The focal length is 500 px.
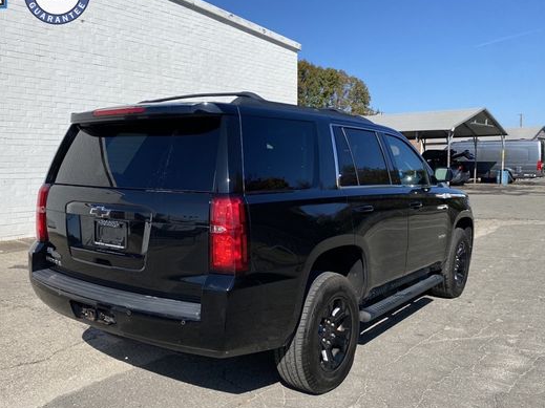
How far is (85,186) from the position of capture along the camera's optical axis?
3.45 metres

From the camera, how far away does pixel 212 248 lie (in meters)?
2.80

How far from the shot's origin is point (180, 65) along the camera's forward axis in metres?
11.4

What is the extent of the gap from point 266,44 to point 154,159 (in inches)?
447

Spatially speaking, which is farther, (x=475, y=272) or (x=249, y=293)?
(x=475, y=272)

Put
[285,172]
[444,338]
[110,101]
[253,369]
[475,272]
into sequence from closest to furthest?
[285,172], [253,369], [444,338], [475,272], [110,101]

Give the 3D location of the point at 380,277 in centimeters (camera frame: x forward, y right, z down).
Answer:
(425, 91, 62)

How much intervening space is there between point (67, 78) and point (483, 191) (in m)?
21.7

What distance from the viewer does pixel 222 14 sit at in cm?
1212

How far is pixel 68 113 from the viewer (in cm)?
934

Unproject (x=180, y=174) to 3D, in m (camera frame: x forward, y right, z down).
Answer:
(3.02, -0.57, -0.18)

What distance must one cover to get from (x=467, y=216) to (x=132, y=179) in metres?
4.48

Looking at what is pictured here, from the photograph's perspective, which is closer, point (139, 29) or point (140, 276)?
point (140, 276)

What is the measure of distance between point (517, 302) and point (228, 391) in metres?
3.95

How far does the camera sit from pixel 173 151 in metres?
3.10

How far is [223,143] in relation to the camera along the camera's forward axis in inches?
116

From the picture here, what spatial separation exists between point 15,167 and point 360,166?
22.5 feet

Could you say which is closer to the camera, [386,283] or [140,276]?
[140,276]

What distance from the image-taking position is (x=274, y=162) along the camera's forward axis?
128 inches

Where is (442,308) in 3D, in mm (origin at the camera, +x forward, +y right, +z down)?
(5653, 1904, 1177)

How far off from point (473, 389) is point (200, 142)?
262cm

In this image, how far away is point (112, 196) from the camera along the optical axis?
3.19 m

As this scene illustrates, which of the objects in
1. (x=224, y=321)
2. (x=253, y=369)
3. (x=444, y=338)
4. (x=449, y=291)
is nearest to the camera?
(x=224, y=321)
